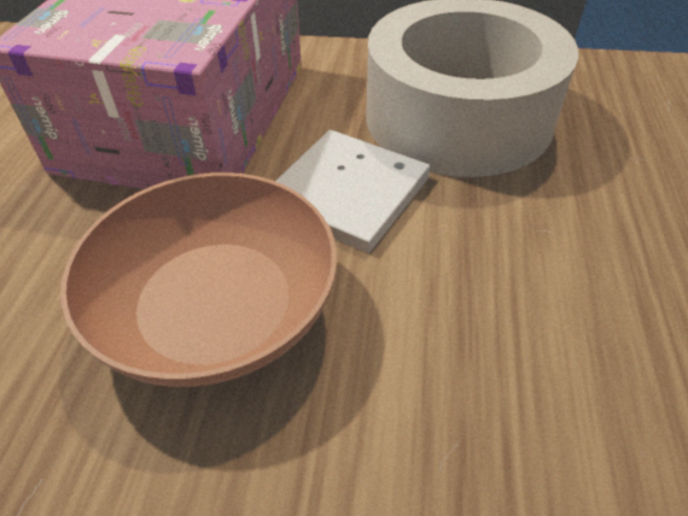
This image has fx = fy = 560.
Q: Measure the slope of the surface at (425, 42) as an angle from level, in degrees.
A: 90 deg
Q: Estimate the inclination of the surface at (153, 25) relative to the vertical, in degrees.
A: 90 deg
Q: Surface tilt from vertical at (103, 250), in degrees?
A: 28 deg
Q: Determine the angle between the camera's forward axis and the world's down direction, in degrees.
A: 42 deg
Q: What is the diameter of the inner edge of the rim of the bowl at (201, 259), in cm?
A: 10.5 centimetres
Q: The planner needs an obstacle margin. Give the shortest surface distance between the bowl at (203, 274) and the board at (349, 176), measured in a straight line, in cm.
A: 1.7 centimetres
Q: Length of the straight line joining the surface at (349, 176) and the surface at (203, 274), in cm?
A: 9.3 centimetres
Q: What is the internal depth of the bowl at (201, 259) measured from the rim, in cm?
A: 2.6 centimetres
